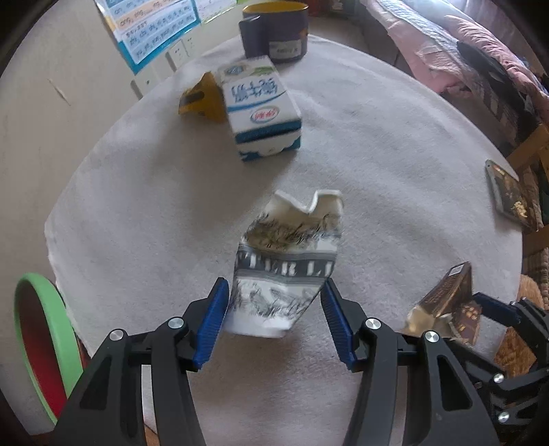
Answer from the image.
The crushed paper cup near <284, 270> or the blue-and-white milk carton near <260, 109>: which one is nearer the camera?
crushed paper cup

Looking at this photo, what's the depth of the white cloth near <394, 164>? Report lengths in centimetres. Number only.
16.4

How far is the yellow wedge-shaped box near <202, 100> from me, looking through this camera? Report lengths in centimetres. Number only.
16.2

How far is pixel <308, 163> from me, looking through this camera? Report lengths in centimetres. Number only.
16.7

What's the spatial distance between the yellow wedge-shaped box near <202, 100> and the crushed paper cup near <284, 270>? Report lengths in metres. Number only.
0.171

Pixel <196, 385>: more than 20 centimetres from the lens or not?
No.

